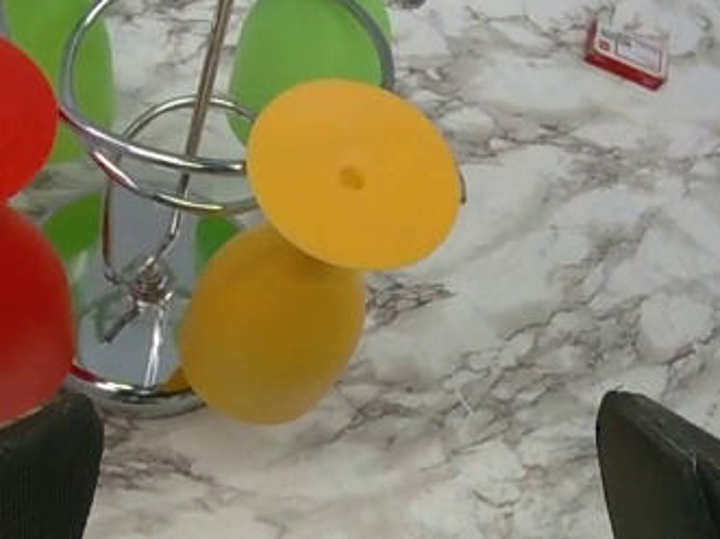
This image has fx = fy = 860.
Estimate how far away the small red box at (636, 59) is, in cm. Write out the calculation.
Real size ≈ 7.4 cm
Opposite edges: (587, 38), (667, 73)
Size in pixels = √((667 − 587)² + (73 − 38)²) = 87 px
Distance from the camera = focal length × real size ÷ size in pixels = 860 × 7.4 ÷ 87 = 73.1 cm
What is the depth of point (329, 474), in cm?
49.1
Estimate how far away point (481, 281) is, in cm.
58.0
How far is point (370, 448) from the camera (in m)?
0.505
